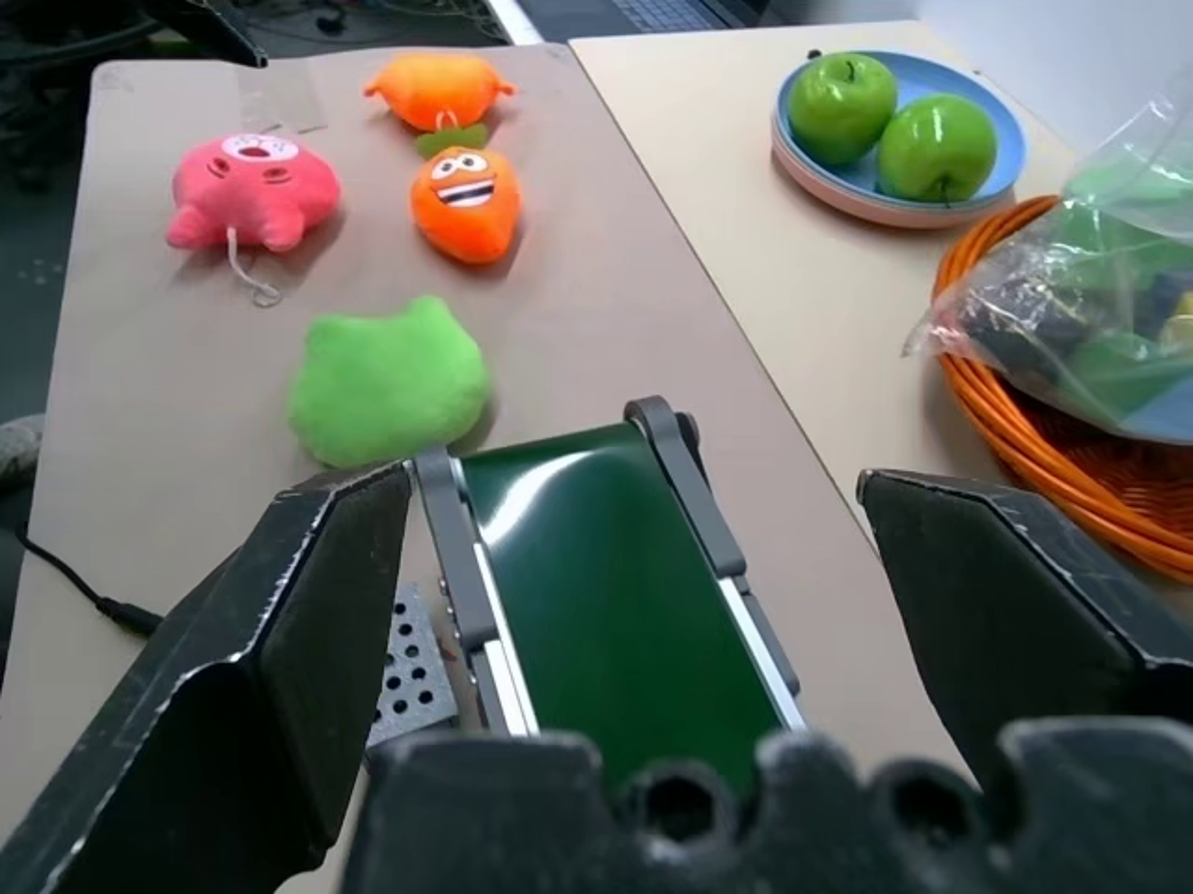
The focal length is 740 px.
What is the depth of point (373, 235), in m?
0.474
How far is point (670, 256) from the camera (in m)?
0.492
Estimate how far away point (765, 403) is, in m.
0.418
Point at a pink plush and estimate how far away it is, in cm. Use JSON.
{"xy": [263, 187], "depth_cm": 42.8}
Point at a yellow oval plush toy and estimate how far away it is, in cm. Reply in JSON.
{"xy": [437, 92], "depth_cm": 52.1}
